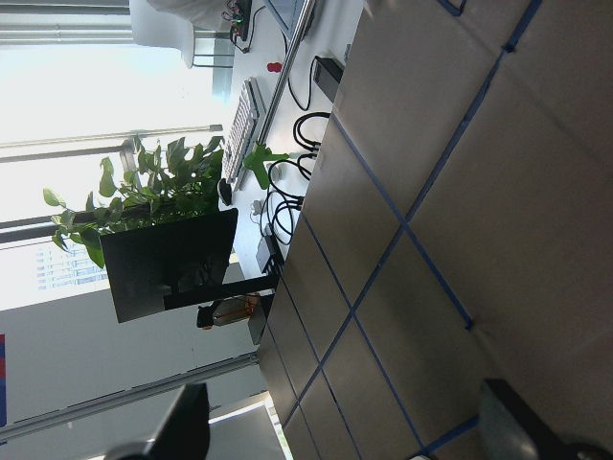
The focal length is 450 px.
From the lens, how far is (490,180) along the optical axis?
454mm

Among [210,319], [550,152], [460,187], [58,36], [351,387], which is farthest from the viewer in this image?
[58,36]

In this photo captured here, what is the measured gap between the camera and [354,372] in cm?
81.2

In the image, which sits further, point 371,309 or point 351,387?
point 351,387

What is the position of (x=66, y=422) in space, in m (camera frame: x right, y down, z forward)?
(-0.677, 0.538, 1.240)

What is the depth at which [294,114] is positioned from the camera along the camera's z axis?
3.355 feet

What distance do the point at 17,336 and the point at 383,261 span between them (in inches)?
96.67

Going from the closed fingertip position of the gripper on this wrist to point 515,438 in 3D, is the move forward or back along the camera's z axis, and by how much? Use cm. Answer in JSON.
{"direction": "back", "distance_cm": 4.0}

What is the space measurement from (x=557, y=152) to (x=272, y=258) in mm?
953

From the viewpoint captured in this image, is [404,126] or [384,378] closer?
[404,126]

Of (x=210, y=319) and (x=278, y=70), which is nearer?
(x=278, y=70)

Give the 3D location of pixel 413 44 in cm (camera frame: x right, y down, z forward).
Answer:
(12.3, -21.7, 52.1)

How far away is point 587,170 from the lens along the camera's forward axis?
1.186ft

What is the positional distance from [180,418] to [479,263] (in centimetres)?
42.9

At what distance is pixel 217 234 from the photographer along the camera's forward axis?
1125mm

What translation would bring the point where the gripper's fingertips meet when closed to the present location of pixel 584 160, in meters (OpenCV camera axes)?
(0.214, -0.114, 0.202)

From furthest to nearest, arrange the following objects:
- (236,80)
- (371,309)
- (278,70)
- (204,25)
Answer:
(204,25) > (236,80) > (278,70) > (371,309)

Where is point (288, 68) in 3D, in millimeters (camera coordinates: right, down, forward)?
(-39, -315, 870)

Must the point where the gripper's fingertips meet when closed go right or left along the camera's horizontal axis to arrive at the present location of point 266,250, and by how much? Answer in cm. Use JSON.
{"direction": "left", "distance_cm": 13.4}

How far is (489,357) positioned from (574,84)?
0.295m

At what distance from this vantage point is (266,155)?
1041 mm

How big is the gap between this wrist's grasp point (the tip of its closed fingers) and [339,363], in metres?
0.732

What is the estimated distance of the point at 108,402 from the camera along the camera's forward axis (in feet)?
4.185

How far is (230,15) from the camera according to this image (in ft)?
4.005

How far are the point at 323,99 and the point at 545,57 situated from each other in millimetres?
543

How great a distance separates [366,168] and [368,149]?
0.027 metres

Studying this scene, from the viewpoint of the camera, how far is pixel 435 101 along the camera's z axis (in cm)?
50.5
